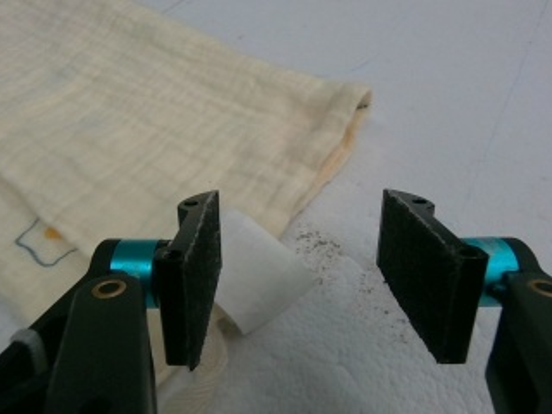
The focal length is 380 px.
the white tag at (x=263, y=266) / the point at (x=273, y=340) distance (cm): 2.5
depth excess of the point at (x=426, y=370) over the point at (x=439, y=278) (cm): 4.4
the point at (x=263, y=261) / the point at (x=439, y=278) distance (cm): 6.6
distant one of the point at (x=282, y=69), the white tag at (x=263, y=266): point at (x=282, y=69)
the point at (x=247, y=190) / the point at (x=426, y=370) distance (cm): 9.2
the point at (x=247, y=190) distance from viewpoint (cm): 15.8
